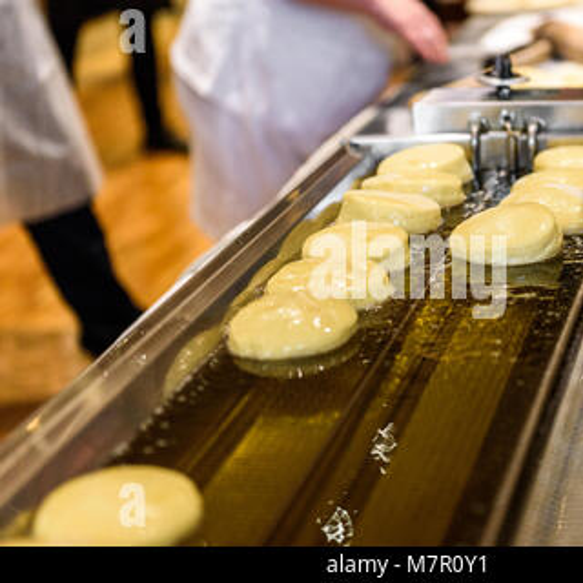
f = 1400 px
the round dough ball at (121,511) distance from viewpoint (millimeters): 757
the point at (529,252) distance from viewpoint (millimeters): 1031
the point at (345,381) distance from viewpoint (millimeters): 882
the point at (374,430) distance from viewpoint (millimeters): 832
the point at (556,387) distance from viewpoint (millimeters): 828
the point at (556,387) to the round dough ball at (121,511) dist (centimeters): 26.1
